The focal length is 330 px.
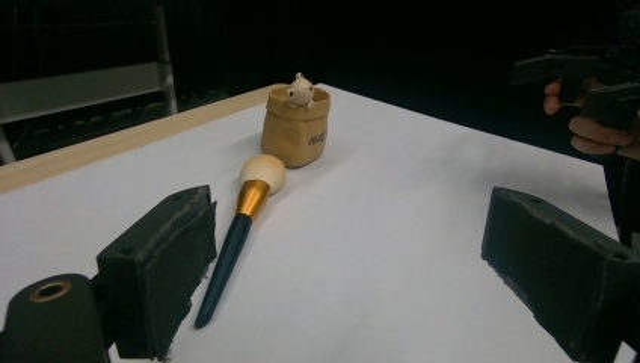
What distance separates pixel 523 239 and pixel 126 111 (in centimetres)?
236.3

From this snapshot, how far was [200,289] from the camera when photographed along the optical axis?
235 millimetres

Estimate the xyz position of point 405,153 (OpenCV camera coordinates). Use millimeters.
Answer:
(118, -39, 455)

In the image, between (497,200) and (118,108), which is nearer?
(497,200)

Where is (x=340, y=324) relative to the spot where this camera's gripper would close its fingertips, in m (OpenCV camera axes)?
(0.004, 0.091, 0.111)

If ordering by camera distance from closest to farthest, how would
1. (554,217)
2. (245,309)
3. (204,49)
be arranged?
(554,217) < (245,309) < (204,49)

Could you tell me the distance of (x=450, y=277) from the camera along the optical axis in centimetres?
27.3

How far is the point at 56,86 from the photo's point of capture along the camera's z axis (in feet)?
4.64

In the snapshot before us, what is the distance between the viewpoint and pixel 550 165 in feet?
1.55

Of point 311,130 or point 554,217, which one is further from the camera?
point 311,130

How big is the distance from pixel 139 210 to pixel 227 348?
0.16 m

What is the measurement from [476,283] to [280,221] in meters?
0.18

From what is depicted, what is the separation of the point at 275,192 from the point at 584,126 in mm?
344

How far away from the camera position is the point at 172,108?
5.871ft

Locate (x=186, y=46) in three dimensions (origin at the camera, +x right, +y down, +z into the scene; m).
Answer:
(-0.862, -0.872, 2.101)

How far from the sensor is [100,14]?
1.43 m

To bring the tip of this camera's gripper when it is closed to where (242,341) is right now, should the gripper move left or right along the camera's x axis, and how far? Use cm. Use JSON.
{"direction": "left", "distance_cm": 5.9}

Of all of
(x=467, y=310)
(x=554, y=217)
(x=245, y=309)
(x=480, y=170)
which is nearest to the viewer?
(x=554, y=217)

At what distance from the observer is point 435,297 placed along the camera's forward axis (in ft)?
0.83

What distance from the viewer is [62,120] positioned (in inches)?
70.27

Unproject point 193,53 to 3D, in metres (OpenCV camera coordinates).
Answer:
(-0.840, -0.851, 2.173)

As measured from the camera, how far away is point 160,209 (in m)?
0.07

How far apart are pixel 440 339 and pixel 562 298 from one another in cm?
18.7

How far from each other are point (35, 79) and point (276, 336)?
1699 mm

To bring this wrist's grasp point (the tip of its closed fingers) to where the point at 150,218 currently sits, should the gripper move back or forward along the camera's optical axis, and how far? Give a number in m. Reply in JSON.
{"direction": "back", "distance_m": 0.044}

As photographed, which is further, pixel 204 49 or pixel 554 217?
pixel 204 49

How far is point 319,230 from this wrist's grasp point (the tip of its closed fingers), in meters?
0.19
